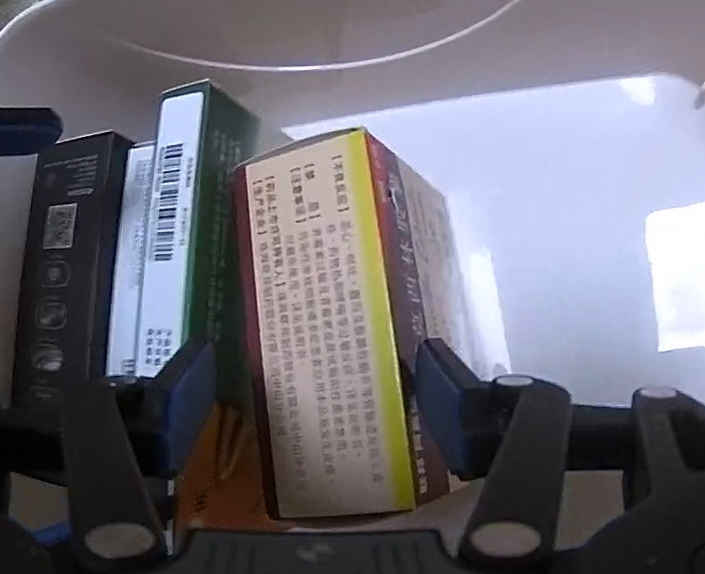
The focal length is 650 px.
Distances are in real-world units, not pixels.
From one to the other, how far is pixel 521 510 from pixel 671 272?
0.164 metres

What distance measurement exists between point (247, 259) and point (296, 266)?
1.6 cm

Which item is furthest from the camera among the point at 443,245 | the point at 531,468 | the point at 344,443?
the point at 443,245

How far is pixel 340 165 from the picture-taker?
0.156 metres

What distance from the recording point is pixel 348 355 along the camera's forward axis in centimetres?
14.5

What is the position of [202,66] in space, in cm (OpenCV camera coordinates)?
(-5.5, -8.0, 22.6)

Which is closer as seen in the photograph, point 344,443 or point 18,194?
point 344,443

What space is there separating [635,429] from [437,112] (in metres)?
0.177

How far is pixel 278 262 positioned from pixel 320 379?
0.031 metres

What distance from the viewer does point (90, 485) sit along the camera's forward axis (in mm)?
70

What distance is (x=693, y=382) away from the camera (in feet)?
0.636

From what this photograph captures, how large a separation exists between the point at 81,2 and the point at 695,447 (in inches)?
8.33

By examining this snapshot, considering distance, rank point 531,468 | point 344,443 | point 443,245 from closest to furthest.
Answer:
1. point 531,468
2. point 344,443
3. point 443,245

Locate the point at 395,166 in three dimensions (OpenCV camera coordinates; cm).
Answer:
(1.1, -3.2, 17.1)

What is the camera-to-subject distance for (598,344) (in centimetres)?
20.9

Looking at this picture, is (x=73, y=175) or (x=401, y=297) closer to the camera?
(x=401, y=297)

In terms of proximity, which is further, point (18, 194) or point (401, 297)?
point (18, 194)

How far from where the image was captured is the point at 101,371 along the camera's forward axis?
8.00 inches

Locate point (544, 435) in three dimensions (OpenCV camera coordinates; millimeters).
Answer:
(26, 21, 85)

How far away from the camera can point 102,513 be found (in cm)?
6.5

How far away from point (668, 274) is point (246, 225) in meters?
0.138

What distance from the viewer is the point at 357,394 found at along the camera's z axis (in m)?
0.142

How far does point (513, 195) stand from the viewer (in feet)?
0.747
